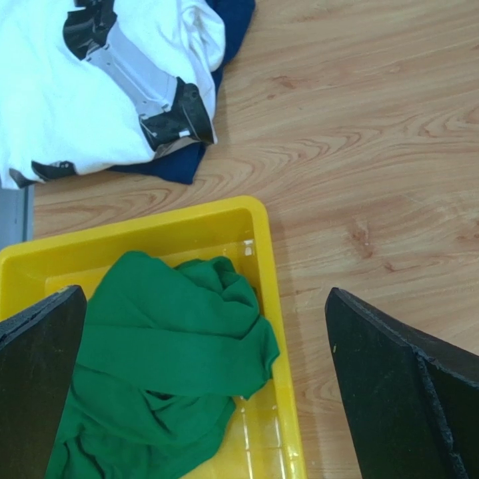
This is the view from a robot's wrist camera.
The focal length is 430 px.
Splitting the image down the middle, would the right piece hold more or less of the yellow tray at (125,238) than the left piece? -> Less
Should a rope on the yellow tray at (125,238) be pulled leftwards to centre it in the frame? -> No
